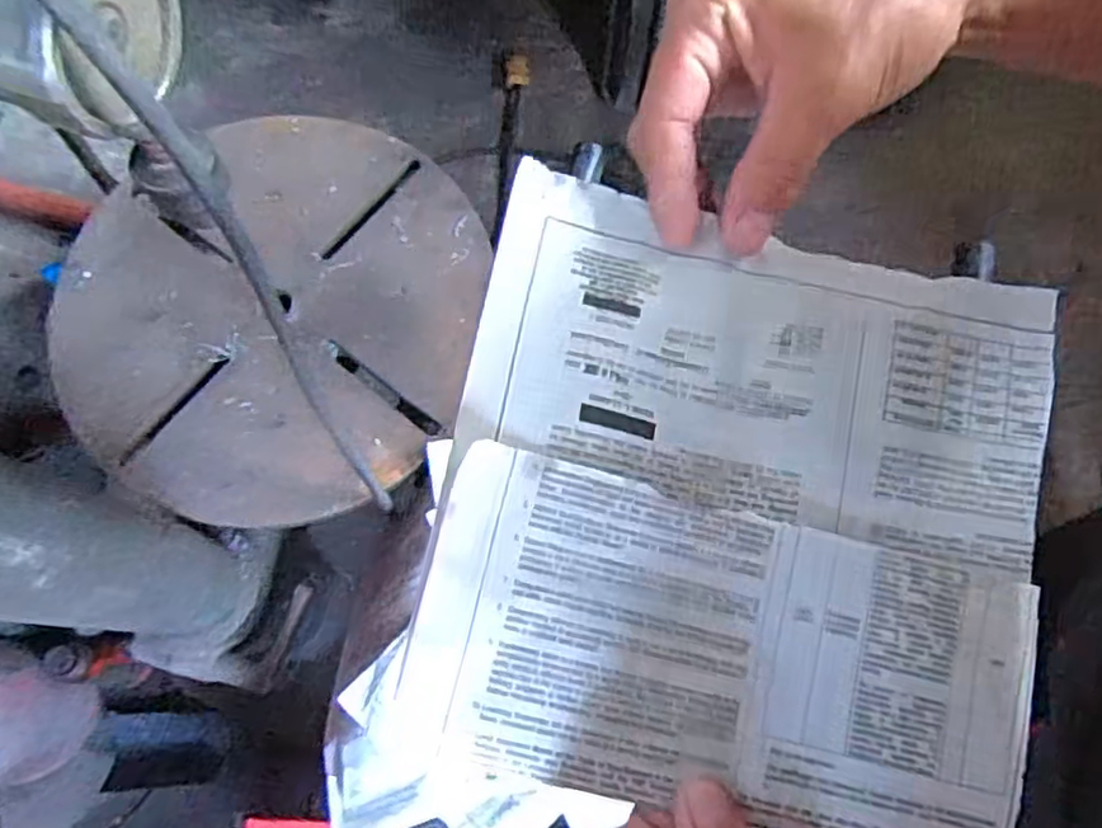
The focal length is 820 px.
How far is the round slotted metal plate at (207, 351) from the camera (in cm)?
74.0
